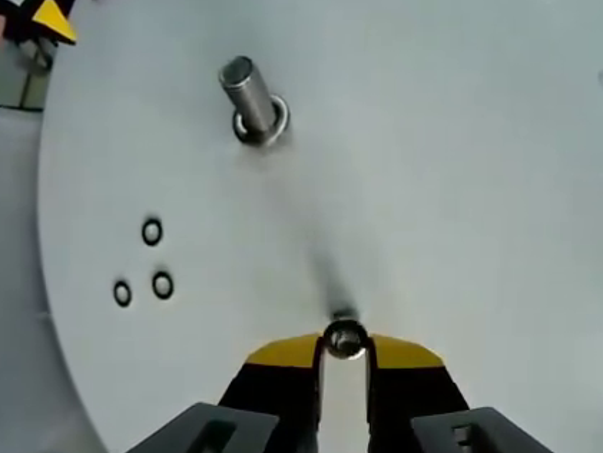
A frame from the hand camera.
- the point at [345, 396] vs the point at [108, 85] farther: the point at [108, 85]
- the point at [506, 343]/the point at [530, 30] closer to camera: the point at [506, 343]
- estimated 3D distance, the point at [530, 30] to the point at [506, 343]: 27.2 centimeters
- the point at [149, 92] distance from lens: 21.0 centimeters
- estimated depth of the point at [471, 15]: 18.6 centimeters
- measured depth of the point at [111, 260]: 19.5 centimeters
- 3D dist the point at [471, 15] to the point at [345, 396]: 31.2 centimeters
